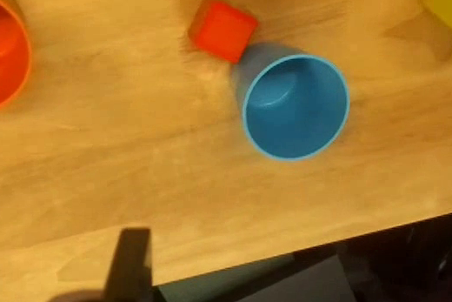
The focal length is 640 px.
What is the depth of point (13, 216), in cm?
53.7
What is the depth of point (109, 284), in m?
0.129
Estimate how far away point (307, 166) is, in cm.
56.5
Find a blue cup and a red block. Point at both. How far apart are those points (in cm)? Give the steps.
Blue cup: at (291, 87), depth ≈ 52.5 cm
Red block: at (222, 28), depth ≈ 46.8 cm
Difference in the image plane ≈ 6.9 cm
Depth difference = 52.5 − 46.8 = 5.7 cm
Distance = √(difference in the image plane² + depth difference²) = √(6.9² + 5.7²) = 8.9 cm
